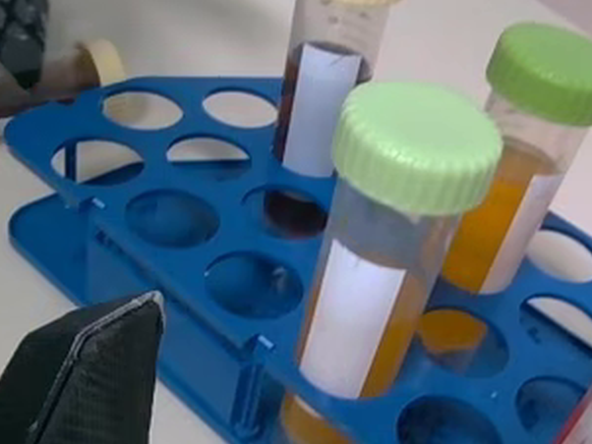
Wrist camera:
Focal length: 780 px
Q1. Guess how far the capped tubes at (394, 246) is from the lens.
A1. 0.164 m.

Q2. Which has the larger depth value, the spot at pixel (79, 67) or the spot at pixel (276, 142)?
A2. The spot at pixel (79, 67).

Q3. Is distance camera to the spot at pixel (573, 285) smaller than 0.5 m? (Y/N)
A3. Y.

Q4. What's the depth to the spot at pixel (56, 144)?
A4. 0.251 m.

Q5. what is distance between the spot at pixel (20, 431) and the capped tubes at (394, 246)
A5. 0.108 m.

Q6. What depth does the camera see the spot at pixel (303, 160) at?
A6. 0.265 m.

